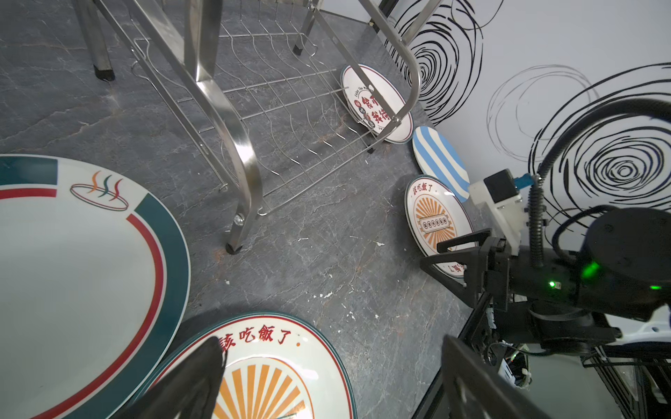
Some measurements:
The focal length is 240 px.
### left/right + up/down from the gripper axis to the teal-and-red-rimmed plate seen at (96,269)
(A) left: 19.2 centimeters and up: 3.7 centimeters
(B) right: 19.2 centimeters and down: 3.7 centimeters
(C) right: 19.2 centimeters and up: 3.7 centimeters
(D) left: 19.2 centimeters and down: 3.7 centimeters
D

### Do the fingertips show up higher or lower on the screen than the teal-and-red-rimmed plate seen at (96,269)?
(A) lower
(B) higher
A

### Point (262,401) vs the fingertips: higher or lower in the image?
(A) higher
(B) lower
B

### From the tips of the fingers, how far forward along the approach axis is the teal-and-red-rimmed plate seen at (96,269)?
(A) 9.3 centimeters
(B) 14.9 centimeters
A

